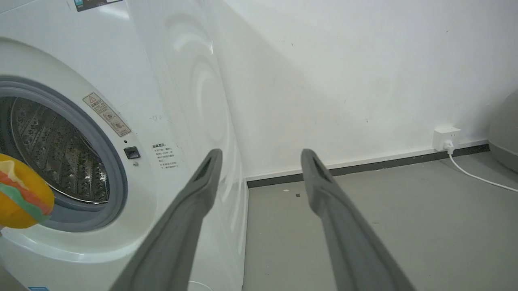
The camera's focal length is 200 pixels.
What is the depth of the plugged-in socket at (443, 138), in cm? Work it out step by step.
Real size ≈ 10.0 cm
Opposite edges: (433, 137), (458, 140)
Size in pixels = √((458 - 433)² + (140 - 137)²) = 25 px
Depth = focal length × real size / size in pixels = 200 × 10.0 / 25 = 80.0 cm
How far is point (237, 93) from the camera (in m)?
0.795
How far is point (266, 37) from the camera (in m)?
0.713
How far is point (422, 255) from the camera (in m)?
0.549
